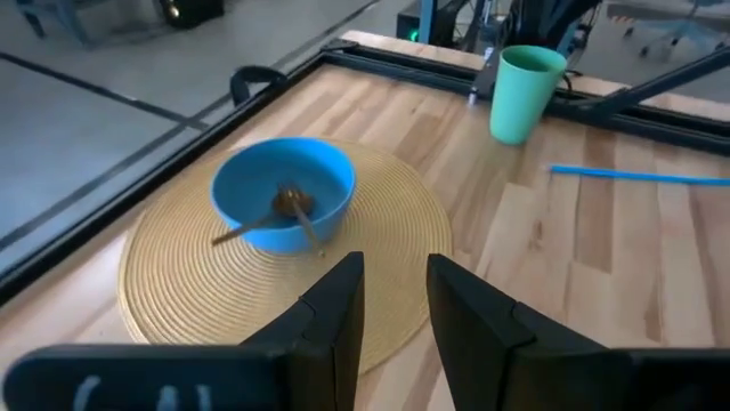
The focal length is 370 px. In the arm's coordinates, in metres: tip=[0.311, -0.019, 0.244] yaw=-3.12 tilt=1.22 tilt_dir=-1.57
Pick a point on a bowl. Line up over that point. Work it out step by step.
Bowl: pixel (251, 183)
Going straight down, the gripper lands: below the picture
Gap right in the picture ~ -0.140 m
Gap up in the picture ~ 0.288 m
Picture right, in the arm's axes = (cos(yaw), sin(yaw)) = (cos(-3.12), sin(-3.12)) = (-1.000, -0.022)
Picture up, in the arm's axes = (-sin(yaw), cos(yaw)) = (0.022, -1.000)
Move = gap right * picture right + gap up * picture up = -0.140 * (-1.000, -0.022) + 0.288 * (0.022, -1.000) = (0.146, -0.285) m
Target = tip + move = (0.311, -0.019) + (0.146, -0.285) = (0.457, -0.304) m
Distance to move = sqrt(0.146**2 + (-0.285)**2) = 0.320 m
Lined up before the move (within 0.02 m)? 0.320 >= 0.02, so no
